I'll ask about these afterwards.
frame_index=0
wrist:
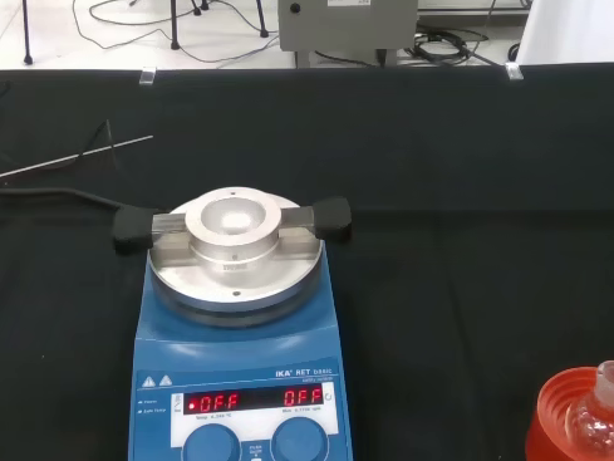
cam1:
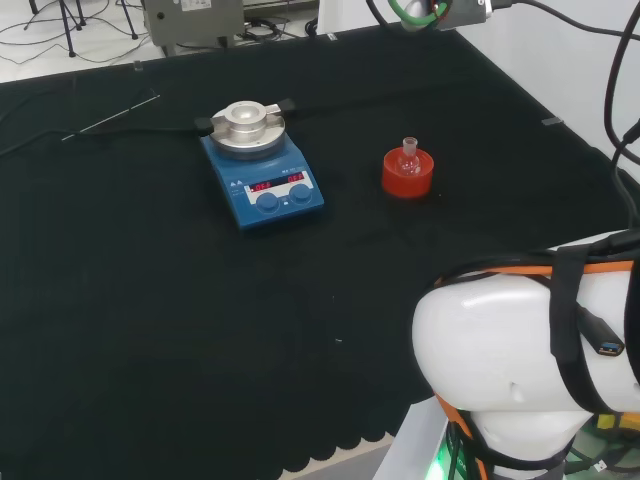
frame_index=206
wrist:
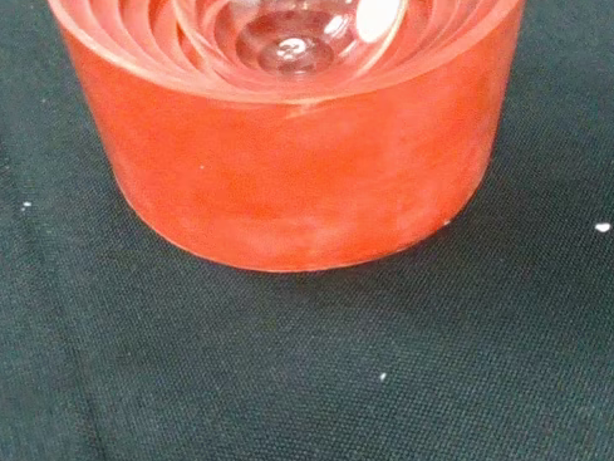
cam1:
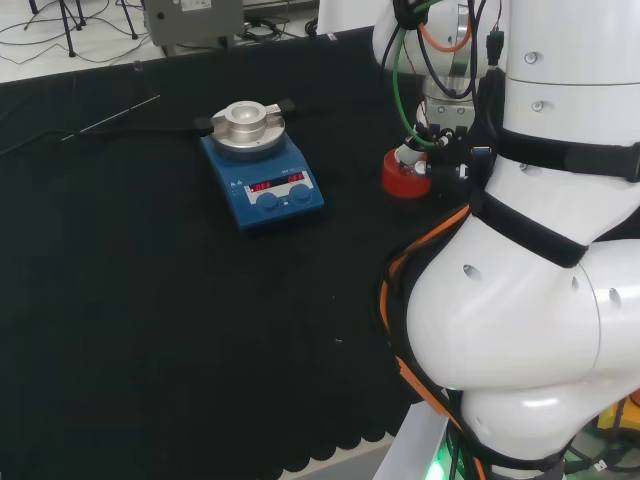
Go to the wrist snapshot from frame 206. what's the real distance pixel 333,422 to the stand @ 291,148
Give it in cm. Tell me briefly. Somewhere around 5.0 centimeters.
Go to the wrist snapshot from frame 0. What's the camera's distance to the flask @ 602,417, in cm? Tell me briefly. Estimated at 53.0 centimeters.
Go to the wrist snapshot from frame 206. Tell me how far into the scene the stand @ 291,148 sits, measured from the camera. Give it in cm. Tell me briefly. The camera is 13.2 centimeters from the stand @ 291,148.
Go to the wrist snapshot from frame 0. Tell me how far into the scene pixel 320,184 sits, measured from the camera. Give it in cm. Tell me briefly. It's 85.2 centimeters away.
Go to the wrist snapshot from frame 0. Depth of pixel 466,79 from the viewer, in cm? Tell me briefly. Looks like 103.9 centimeters.
